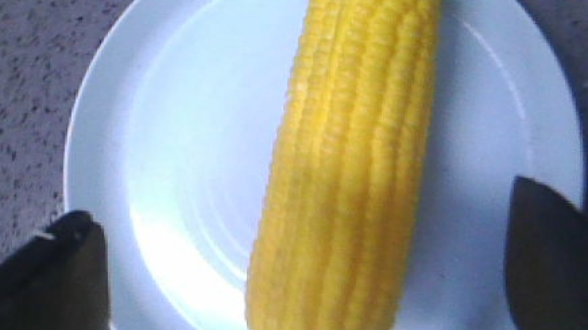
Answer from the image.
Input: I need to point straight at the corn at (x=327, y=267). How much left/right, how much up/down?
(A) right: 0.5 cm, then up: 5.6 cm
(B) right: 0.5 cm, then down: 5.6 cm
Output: B
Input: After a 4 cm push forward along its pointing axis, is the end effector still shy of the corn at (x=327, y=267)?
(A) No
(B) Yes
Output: B
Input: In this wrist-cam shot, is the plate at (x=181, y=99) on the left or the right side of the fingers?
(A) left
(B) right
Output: A
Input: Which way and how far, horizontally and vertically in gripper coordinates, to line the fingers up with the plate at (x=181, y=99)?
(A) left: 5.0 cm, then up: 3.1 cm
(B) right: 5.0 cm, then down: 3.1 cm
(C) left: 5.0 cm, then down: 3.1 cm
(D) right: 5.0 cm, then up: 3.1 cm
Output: C
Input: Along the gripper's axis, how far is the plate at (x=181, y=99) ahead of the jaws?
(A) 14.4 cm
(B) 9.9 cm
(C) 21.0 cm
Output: A
